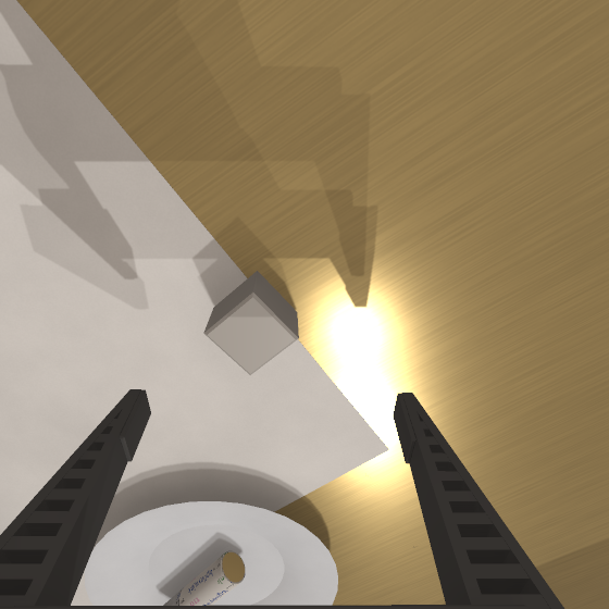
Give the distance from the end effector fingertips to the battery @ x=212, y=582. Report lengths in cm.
Approx. 15.5 centimeters.
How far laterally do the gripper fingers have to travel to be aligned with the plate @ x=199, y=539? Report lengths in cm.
Left by 5.1 centimeters.
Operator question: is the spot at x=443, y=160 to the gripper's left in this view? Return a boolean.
False
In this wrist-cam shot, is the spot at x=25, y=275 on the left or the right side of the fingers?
Left.
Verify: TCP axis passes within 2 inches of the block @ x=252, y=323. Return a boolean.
True
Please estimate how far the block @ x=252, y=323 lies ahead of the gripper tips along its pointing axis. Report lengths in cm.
Approx. 2.1 centimeters.
